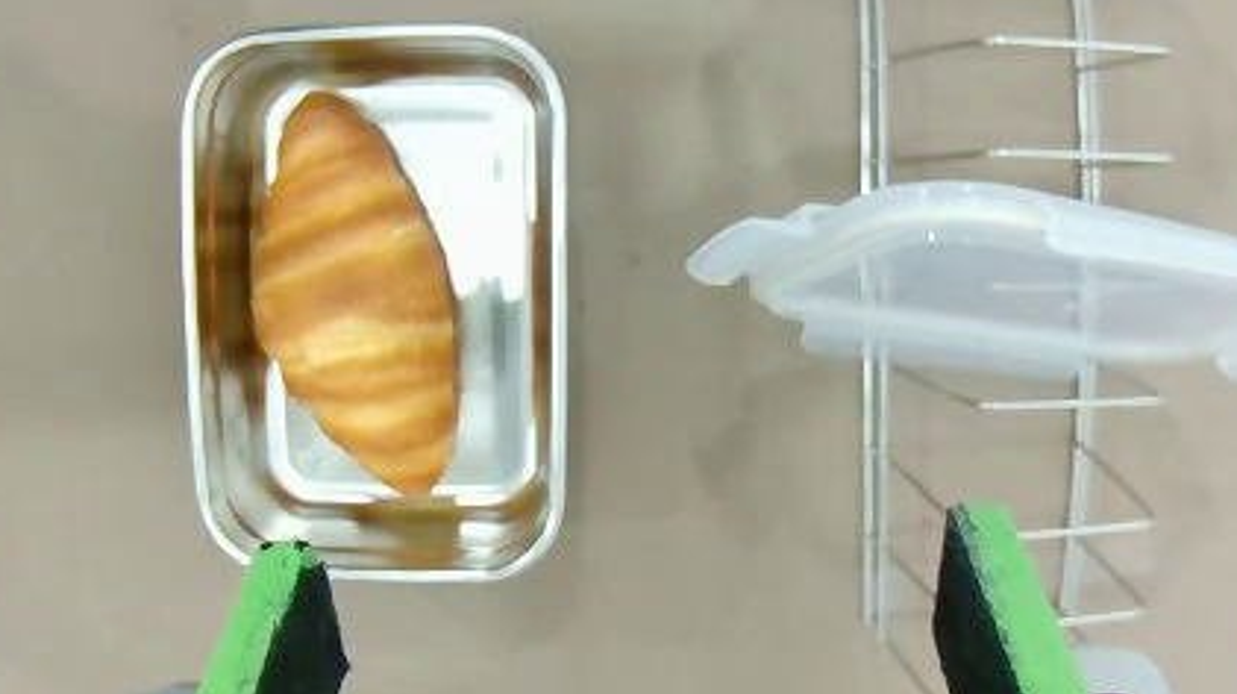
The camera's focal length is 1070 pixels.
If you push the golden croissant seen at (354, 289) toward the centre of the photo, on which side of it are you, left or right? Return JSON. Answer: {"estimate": "left"}
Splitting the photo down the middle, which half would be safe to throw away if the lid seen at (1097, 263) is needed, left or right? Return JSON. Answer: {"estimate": "left"}
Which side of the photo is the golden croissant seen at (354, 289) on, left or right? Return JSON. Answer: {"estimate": "left"}
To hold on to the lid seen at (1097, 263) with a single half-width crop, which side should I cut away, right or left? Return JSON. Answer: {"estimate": "left"}
